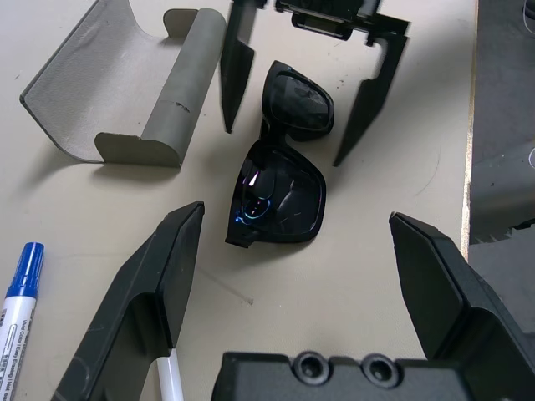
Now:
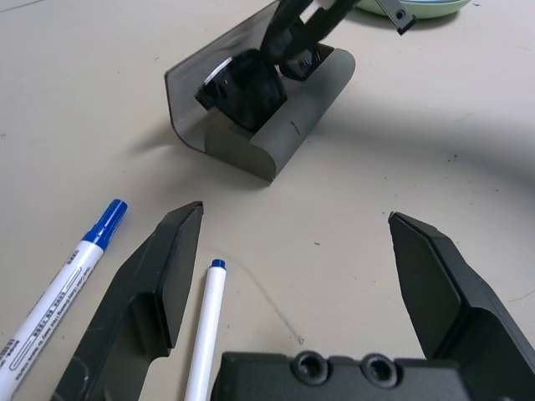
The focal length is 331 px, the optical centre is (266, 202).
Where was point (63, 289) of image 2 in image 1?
[4, 351]
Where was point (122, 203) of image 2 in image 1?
[36, 244]
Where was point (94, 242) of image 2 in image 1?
[21, 294]
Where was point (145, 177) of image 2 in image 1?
[51, 209]
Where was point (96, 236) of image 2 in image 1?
[20, 287]
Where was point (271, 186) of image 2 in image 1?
[181, 172]
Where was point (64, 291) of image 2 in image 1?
[7, 353]
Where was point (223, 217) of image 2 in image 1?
[145, 219]
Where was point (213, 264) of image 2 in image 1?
hidden
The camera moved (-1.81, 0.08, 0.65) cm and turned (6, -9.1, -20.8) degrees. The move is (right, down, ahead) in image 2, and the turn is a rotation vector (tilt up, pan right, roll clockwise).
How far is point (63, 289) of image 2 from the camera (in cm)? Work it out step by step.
Same point in image 1: (4, 351)
Lens distortion: small
Without the rotation = (4, 351) rotated by (-6, 9.1, 20.8) degrees = (35, 286)
Parallax in x = 35 - 63 = -28 px
Pixels from centre = 35 - 266 = -231 px
Depth = (focal length × move right - pixels from centre × move ahead) / parallax = (331 × (-1.81) - (-231) × 0.65) / (-28) = (-599.11 - (-150.15)) / (-28) = -448.96 / (-28) = 16.0 cm
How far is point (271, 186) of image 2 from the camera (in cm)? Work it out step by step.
Same point in image 1: (181, 172)
Lens distortion: small
Without the rotation = (181, 172) rotated by (-6, 9.1, 20.8) degrees = (244, 188)
Parallax in x = 244 - 271 = -27 px
Pixels from centre = 244 - 266 = -22 px
Depth = (focal length × move right - pixels from centre × move ahead) / parallax = (331 × (-1.81) - (-22) × 0.65) / (-27) = (-599.11 - (-14.3)) / (-27) = -584.81 / (-27) = 21.7 cm
